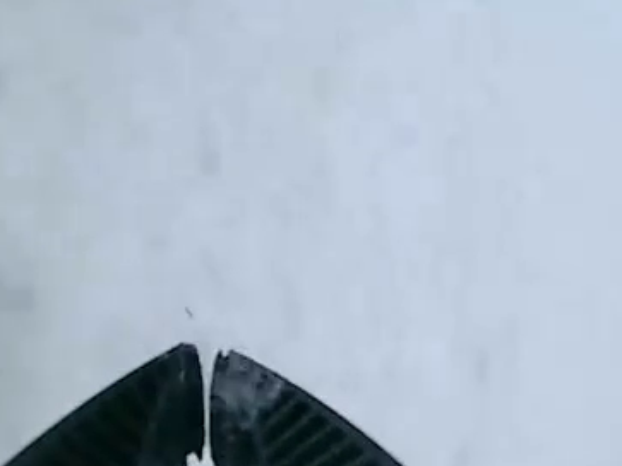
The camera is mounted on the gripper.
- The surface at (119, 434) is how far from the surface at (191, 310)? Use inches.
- It comes to 4.2 inches.
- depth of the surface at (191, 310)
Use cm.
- I'd estimate 21.6 centimeters.
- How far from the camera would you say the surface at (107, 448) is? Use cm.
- Maybe 10.7 centimeters.
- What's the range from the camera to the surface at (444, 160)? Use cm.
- Roughly 27.9 centimeters.
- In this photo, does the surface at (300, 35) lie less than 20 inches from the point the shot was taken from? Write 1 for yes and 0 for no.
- 1
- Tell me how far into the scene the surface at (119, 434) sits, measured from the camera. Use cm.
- It's about 11.0 centimeters away.
